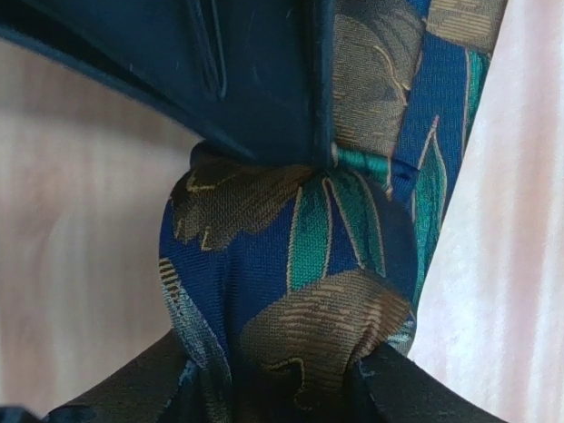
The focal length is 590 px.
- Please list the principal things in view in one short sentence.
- In view are a decorated strip of fabric, a dark object at the top, dark gripper fingers at the bottom and a pale surface behind them.
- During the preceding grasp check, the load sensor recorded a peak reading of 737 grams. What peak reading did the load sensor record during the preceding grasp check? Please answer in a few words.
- 737 grams
- Tell me how far into the scene pixel (292, 39) sits, measured from the camera.
- 11.0cm.
- How much distance separates the camera from the spot at (291, 296)?
- 9.7cm.
- Looking at this photo, is pixel (530, 132) or pixel (374, 408) farther from where the picture was taken?
- Pixel (530, 132).
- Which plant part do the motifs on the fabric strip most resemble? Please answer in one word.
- Leaves
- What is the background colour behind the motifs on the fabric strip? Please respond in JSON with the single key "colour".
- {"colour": "blue"}
